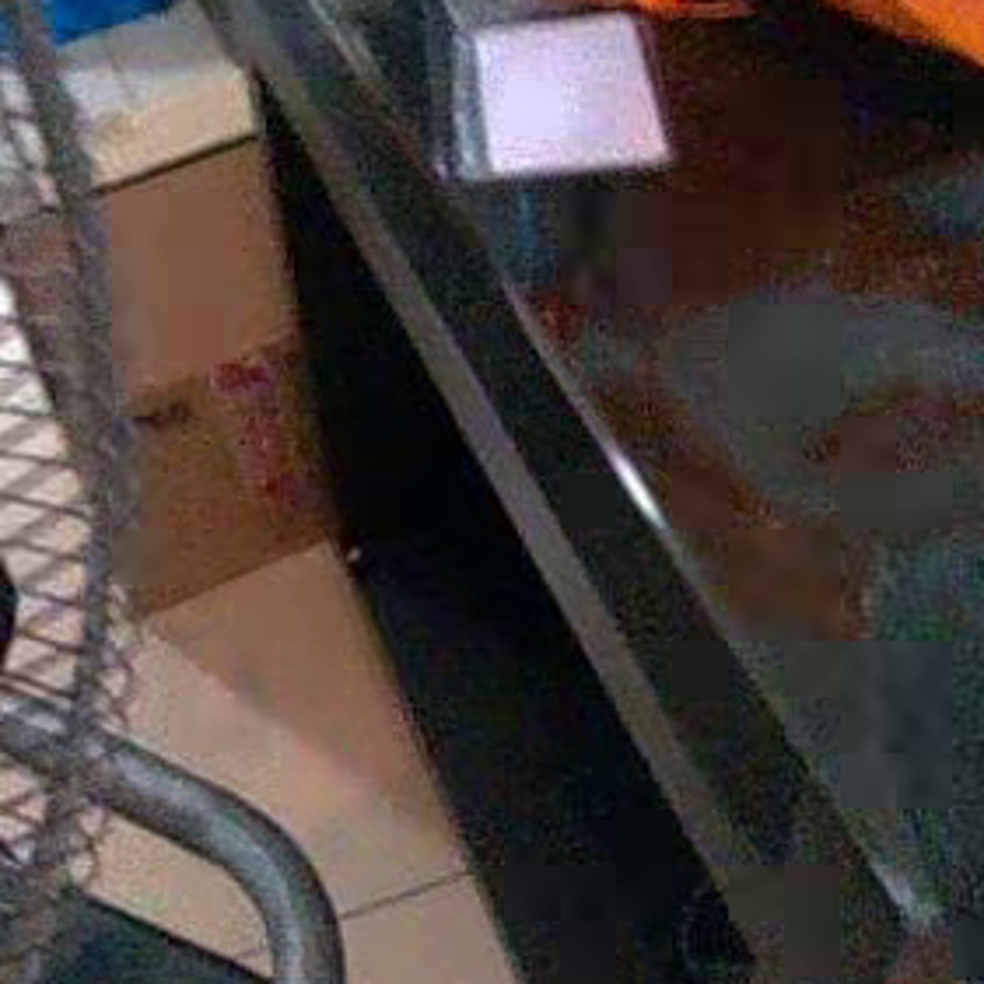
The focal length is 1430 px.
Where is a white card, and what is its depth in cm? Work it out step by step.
Location: (565, 85)
Edges: (482, 105), (652, 87)
Size in the image = √((652 - 482)² + (105 - 87)²) = 171 px
Physical size ≈ 5.2 cm
Distance = focal length · physical size / size in the image = 1430 · 5.2 / 171 = 43.5 cm
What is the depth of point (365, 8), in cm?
50.2
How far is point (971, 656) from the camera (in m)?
0.087
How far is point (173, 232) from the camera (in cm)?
90.7
